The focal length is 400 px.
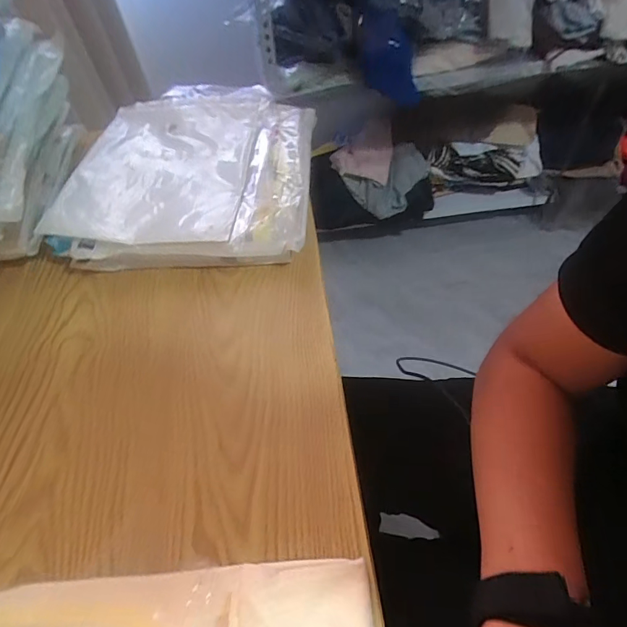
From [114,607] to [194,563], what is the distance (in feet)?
0.194

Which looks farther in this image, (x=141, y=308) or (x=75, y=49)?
(x=75, y=49)

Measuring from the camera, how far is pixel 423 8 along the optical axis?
0.889 m

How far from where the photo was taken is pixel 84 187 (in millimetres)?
511

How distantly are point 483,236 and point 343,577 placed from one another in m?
1.415

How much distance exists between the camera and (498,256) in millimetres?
1492

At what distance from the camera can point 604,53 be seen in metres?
1.046

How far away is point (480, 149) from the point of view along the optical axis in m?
1.317

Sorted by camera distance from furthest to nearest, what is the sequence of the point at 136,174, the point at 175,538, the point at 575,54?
the point at 575,54
the point at 136,174
the point at 175,538

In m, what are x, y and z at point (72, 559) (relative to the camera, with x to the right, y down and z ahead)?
(-0.185, 0.189, 0.309)

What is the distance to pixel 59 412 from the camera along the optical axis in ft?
1.274

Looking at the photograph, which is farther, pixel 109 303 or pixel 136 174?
pixel 136 174

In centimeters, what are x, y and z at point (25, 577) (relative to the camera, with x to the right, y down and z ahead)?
(-21.7, 19.9, 30.4)

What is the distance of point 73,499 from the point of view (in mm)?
338

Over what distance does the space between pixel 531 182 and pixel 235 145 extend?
1.218m

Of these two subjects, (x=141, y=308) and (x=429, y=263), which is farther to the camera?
(x=429, y=263)

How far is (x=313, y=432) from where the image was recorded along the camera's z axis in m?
0.359

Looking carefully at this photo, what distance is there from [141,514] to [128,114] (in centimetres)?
56.4

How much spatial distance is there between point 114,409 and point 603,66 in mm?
1409

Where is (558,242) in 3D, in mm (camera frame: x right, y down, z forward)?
(892, -261, 1471)

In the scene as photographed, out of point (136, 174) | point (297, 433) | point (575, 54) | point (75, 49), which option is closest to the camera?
point (297, 433)

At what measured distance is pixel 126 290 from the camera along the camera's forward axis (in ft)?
1.555

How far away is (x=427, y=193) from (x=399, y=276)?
303mm
